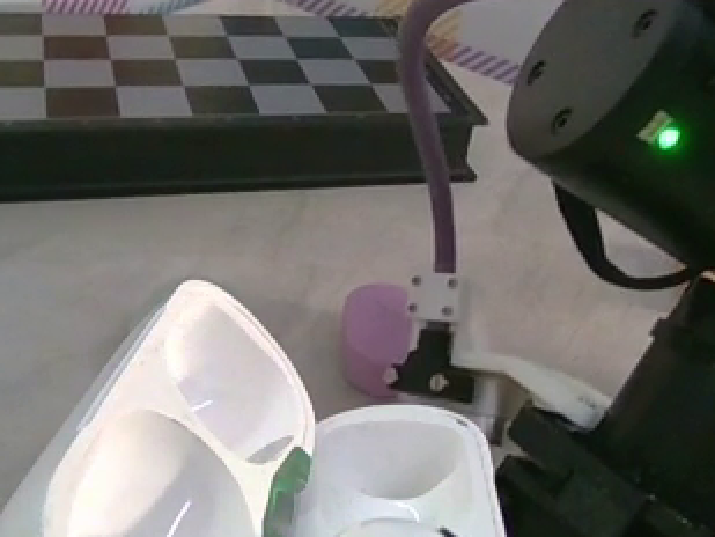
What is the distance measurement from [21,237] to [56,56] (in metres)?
0.15

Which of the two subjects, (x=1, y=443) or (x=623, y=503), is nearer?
(x=623, y=503)

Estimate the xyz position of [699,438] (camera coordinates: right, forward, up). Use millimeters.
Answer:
(89, 229, -44)

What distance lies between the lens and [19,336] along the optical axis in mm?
422

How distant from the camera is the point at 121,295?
0.46 meters

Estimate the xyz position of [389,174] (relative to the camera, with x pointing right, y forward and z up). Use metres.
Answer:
(0.021, 0.575, 0.058)

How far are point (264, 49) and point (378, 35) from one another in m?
0.09

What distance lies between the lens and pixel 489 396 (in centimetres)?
28.4

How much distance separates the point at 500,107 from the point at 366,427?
2.037 feet

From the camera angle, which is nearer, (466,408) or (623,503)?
(623,503)

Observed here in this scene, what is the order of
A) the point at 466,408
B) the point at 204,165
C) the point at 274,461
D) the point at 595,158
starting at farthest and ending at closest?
1. the point at 204,165
2. the point at 466,408
3. the point at 595,158
4. the point at 274,461

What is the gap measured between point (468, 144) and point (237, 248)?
175 mm

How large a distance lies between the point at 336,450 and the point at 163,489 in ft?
0.11

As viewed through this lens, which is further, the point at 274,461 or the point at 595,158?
the point at 595,158

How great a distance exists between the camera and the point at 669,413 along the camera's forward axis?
0.23 m

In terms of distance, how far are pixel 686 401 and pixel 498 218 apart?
0.33m

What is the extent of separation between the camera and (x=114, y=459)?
6.6cm

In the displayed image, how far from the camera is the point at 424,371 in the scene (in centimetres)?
29.0

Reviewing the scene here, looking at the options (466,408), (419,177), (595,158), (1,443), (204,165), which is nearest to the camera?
(595,158)

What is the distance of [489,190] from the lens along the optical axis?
0.58 metres

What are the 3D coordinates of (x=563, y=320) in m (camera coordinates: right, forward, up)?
(0.109, 0.476, -0.028)

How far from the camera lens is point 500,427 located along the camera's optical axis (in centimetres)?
28.6

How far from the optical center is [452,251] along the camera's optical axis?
28.8 cm
